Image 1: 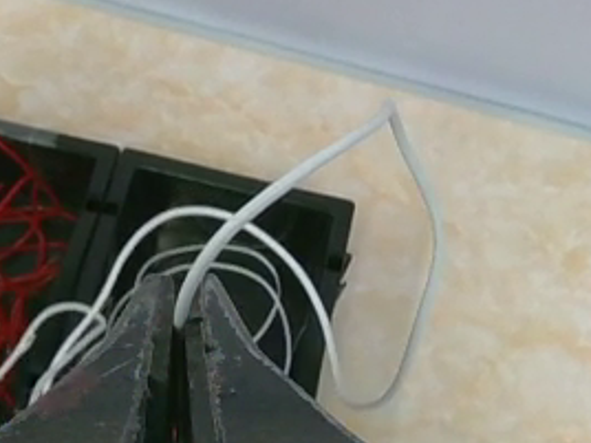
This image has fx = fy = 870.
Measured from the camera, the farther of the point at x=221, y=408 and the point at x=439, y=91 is the point at x=439, y=91.
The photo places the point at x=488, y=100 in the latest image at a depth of 564 mm.
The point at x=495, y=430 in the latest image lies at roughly 480 mm from the camera.
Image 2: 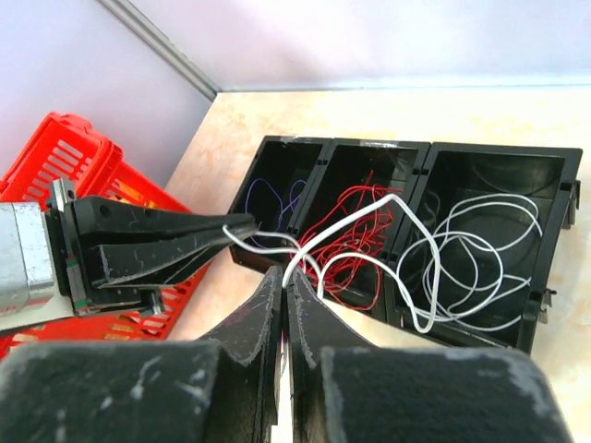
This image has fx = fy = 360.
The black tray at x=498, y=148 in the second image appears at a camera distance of 312 mm.
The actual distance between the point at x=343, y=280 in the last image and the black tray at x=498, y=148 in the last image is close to 196 mm.
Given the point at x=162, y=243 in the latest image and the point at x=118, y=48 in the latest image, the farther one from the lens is the point at x=118, y=48 in the latest image.
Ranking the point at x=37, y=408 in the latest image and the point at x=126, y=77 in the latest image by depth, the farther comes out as the point at x=126, y=77 in the latest image.
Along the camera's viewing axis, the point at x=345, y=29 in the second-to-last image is 546 mm out.
